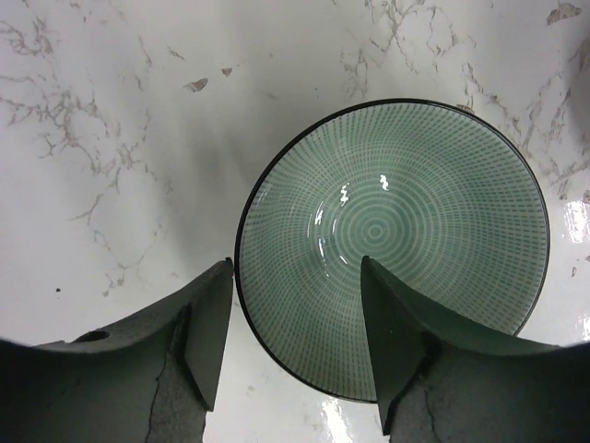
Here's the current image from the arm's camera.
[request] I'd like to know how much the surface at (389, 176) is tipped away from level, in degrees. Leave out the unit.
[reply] 26
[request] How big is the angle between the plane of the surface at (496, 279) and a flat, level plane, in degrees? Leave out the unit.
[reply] 69
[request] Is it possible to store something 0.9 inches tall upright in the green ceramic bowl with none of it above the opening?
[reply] yes
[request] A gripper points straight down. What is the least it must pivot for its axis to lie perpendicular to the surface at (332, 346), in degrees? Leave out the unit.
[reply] 70
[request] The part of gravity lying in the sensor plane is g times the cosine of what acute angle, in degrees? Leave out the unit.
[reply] 78
